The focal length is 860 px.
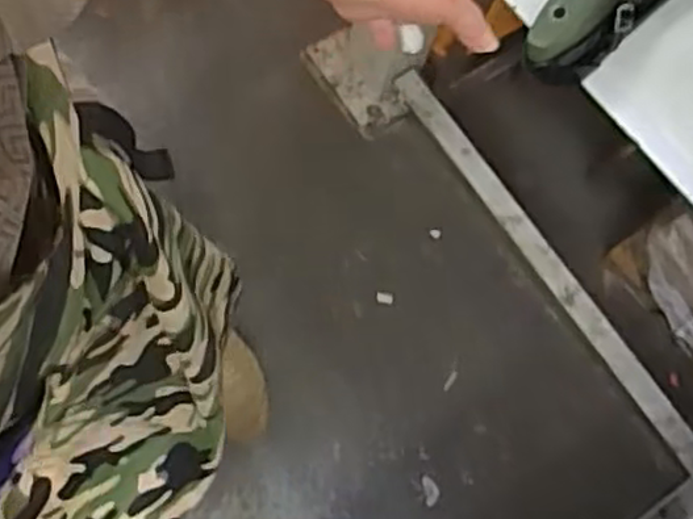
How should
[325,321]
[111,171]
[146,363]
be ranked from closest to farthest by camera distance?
[111,171] < [146,363] < [325,321]

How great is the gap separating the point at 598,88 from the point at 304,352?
72.4cm

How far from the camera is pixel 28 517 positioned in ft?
2.538

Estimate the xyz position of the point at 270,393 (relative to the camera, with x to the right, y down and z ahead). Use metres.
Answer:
(-0.122, 0.208, 1.373)

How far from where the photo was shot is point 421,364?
1.396 meters

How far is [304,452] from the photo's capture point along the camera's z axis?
4.411ft

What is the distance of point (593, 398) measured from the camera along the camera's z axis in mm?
1380

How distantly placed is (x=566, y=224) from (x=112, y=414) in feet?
3.014

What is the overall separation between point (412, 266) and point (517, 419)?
28.1cm

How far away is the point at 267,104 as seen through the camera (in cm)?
149.5

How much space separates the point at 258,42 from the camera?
1.496m

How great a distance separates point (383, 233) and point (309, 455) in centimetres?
37.0

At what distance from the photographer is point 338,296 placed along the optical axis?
4.654 feet

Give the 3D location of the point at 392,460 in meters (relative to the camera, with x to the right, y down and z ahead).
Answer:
(0.065, 0.299, 1.350)

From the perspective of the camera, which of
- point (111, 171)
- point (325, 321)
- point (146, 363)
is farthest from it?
point (325, 321)

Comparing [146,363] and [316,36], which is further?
[316,36]

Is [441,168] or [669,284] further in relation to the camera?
[441,168]

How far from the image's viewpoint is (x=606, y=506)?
1316 millimetres

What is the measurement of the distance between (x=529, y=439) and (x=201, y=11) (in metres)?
0.888

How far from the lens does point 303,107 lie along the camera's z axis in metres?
1.495

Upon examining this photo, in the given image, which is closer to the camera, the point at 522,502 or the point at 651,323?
the point at 522,502

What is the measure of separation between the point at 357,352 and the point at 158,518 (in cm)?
56.7

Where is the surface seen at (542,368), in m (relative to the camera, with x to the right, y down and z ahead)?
(0.297, 0.164, 1.391)
